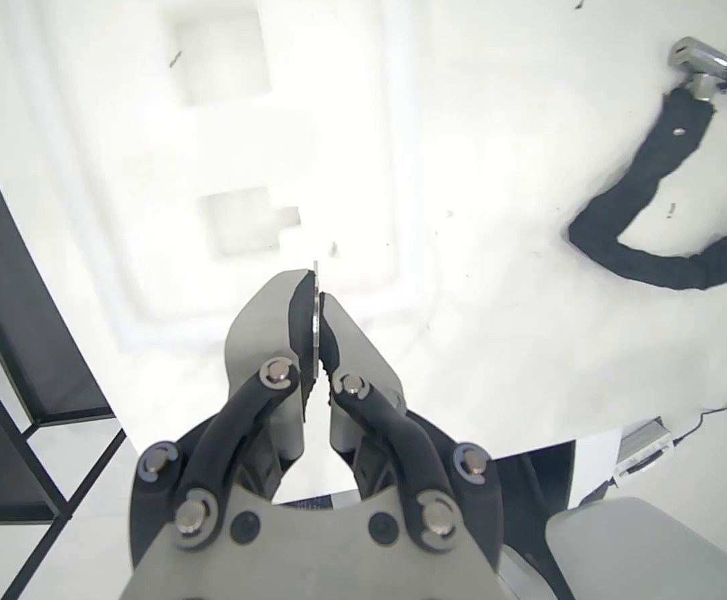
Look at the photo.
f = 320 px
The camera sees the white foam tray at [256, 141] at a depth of 16.9 cm.
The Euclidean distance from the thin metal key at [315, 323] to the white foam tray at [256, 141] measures 11.4 cm.
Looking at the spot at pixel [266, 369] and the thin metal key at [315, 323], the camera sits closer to the spot at pixel [266, 369].
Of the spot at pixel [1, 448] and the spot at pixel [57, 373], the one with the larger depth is the spot at pixel [57, 373].
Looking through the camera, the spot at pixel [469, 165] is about 22.7 cm away.
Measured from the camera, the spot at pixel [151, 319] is 18.5 cm away.
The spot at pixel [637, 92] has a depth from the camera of 22.9 cm.
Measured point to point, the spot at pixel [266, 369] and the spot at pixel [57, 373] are 116.1 cm apart.
